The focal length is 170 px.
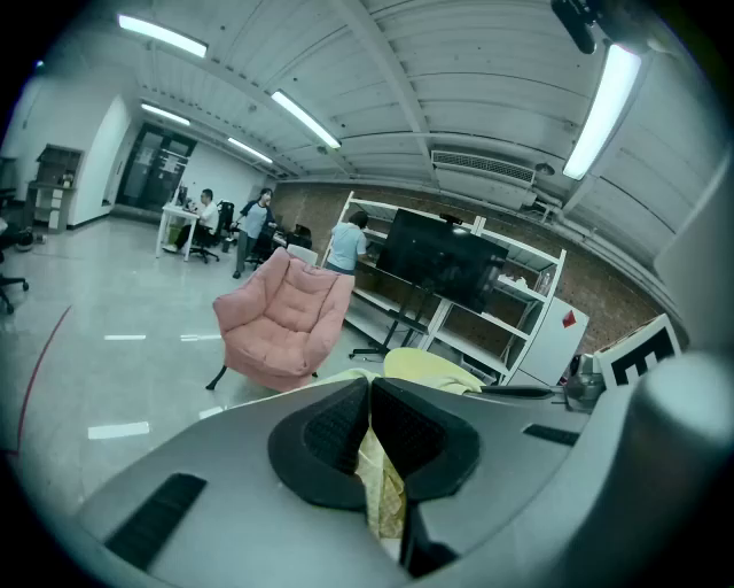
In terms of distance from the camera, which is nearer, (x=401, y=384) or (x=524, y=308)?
(x=401, y=384)

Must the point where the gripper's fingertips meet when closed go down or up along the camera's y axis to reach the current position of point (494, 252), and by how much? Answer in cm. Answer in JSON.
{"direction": "up", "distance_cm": 43.8}

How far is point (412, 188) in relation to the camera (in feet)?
8.961

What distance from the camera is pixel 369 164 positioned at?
3064 millimetres

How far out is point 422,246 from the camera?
1.692 meters

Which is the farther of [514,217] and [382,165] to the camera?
[382,165]

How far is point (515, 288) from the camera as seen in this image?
1517 millimetres

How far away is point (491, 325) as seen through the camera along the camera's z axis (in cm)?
205.1

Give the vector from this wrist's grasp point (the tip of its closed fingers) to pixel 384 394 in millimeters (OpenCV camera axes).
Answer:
(2, 7, -17)

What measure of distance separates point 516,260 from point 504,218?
679 mm

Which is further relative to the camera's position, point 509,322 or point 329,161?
point 329,161

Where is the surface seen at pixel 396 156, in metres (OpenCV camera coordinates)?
(0.469, -2.298, 2.488)

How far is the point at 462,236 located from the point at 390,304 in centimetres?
119.4

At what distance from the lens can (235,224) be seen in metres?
4.141

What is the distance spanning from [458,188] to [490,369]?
2463 mm

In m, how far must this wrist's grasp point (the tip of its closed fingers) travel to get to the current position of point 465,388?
0.098

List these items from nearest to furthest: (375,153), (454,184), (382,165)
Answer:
1. (454,184)
2. (375,153)
3. (382,165)

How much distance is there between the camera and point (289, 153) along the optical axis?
342.5 cm

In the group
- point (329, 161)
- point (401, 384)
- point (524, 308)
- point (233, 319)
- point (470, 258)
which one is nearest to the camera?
point (401, 384)

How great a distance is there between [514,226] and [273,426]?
2986 mm

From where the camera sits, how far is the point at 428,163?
204.0cm

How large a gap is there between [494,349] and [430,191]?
2.591 meters

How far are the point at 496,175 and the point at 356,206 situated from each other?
2157mm

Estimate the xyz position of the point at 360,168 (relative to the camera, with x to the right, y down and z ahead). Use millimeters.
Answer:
(-175, -2720, 3335)

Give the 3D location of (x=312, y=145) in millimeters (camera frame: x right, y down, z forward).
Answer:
(-1144, -2989, 2814)

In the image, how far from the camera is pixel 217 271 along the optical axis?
2219 mm

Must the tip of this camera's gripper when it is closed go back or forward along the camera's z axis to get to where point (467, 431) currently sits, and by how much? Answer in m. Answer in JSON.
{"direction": "back", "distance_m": 0.063}
